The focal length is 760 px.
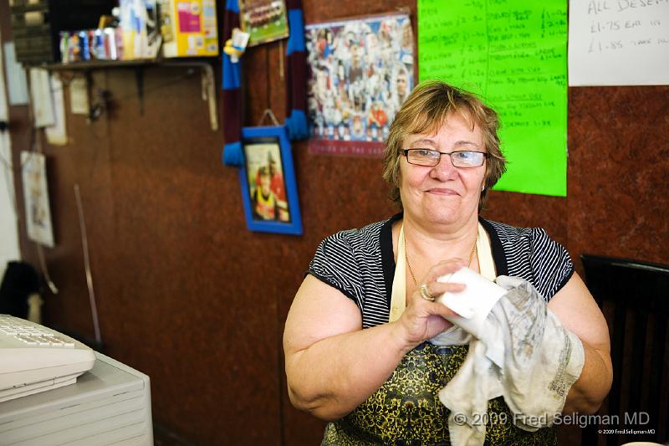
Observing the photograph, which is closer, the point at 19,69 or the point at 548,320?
the point at 548,320

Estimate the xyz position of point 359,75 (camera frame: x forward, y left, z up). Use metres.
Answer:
(2.62, -0.09, 0.51)

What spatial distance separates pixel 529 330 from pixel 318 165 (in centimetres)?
151

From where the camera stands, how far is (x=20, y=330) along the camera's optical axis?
5.33ft

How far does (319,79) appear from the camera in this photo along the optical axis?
9.11 ft

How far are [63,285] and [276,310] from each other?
230cm

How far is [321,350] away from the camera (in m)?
1.69

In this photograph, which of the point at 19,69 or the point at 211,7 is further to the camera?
the point at 19,69

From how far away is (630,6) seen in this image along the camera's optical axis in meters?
1.86

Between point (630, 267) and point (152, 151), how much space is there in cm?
254

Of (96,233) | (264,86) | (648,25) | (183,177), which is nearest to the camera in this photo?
(648,25)

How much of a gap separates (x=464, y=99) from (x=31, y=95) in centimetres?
387

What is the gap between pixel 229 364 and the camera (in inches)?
138

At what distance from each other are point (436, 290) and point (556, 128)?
2.69 feet

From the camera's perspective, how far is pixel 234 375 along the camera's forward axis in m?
3.47

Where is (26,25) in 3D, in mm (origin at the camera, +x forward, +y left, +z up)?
(3875, 1576, 1009)

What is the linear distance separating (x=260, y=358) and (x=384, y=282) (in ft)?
5.32

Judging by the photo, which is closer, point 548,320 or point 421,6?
point 548,320

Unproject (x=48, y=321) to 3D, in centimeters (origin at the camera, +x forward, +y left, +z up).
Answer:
(527, 199, -69)

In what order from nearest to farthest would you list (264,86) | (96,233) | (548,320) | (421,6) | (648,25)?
(548,320) < (648,25) < (421,6) < (264,86) < (96,233)

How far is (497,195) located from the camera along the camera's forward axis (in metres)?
2.30

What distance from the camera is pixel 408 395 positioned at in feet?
5.57

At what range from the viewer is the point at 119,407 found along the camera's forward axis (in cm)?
151
